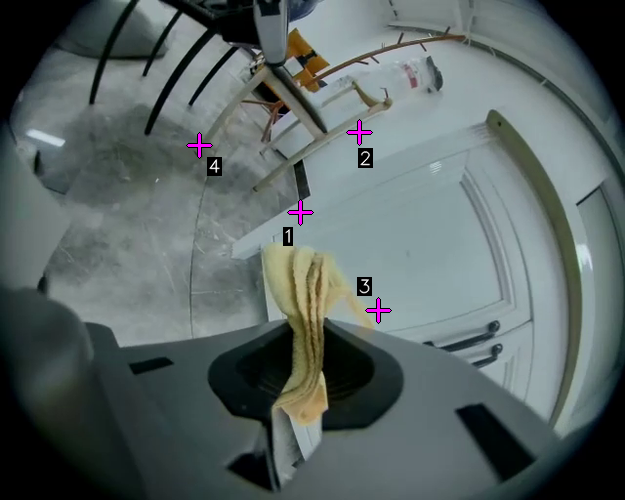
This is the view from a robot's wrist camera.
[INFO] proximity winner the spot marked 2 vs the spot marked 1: spot marked 1
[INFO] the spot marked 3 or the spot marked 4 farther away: spot marked 4
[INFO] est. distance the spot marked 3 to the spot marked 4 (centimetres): 79.9
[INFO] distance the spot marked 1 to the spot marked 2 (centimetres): 96.6
